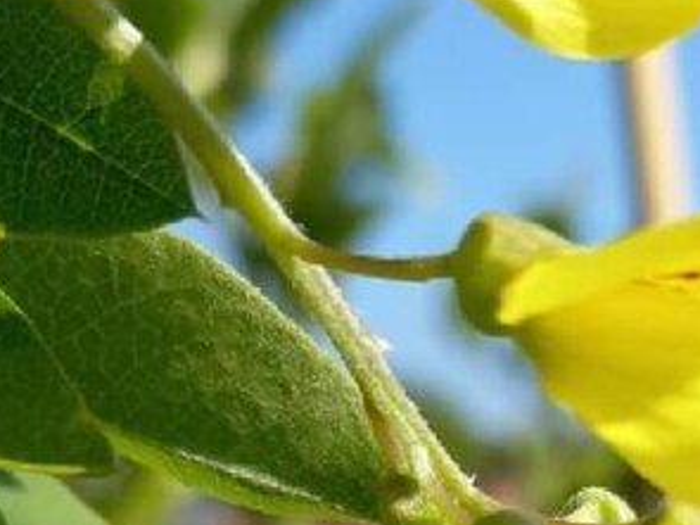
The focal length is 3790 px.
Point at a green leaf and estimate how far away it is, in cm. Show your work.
Position in the image: (195, 374)
Endpoints: (1, 250), (376, 492)
Size in the image = √((376 - 1)² + (492 - 250)²) = 446 px
Physical size ≈ 2.1 cm
Distance = focal length · physical size / size in the image = 3790 · 2.1 / 446 = 17.8 cm
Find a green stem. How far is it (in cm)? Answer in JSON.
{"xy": [281, 250], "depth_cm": 16.7}
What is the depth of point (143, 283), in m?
0.18
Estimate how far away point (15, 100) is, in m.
0.17
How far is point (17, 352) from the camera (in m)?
0.18
